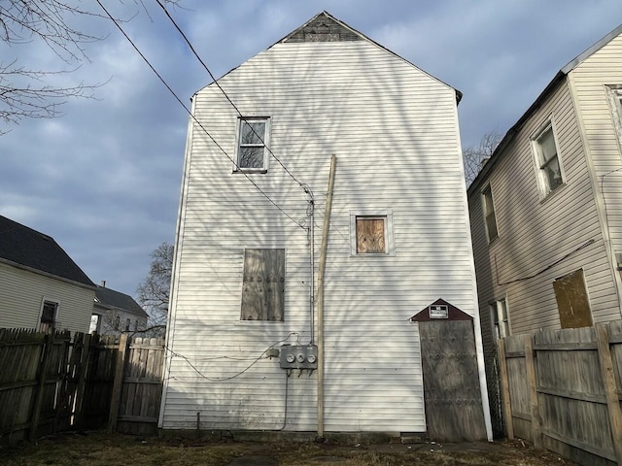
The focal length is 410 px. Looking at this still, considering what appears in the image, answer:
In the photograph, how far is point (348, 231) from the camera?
8.96 m

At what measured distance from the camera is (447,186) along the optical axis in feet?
29.9

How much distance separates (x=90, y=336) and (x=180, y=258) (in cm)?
248

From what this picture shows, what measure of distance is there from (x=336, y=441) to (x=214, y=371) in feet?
9.03

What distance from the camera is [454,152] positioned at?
9359 millimetres

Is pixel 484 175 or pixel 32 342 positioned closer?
pixel 32 342

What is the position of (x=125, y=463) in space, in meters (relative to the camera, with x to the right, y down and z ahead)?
(-2.65, 3.30, 5.82)

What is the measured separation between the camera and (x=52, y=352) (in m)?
7.66

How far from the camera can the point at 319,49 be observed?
10.5 metres

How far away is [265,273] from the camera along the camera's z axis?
28.9 feet

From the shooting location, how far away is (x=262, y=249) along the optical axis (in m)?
8.97

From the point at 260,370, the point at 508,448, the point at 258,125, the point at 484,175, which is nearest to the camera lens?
the point at 508,448

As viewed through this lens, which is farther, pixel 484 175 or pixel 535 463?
pixel 484 175

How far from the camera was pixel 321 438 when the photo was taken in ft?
24.9

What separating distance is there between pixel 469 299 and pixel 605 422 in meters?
3.49

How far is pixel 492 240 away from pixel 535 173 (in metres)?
3.28

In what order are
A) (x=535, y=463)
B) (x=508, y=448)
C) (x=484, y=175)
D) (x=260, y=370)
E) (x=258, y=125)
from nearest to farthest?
(x=535, y=463)
(x=508, y=448)
(x=260, y=370)
(x=258, y=125)
(x=484, y=175)

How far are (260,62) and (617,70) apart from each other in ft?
26.0

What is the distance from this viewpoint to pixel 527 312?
1020cm

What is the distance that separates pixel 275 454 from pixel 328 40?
9612mm

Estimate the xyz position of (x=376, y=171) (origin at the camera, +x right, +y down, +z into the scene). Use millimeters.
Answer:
(1514, -1424, 9375)

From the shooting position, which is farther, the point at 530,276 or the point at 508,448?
the point at 530,276

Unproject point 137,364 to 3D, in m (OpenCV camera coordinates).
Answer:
(-3.70, 2.81, 8.66)
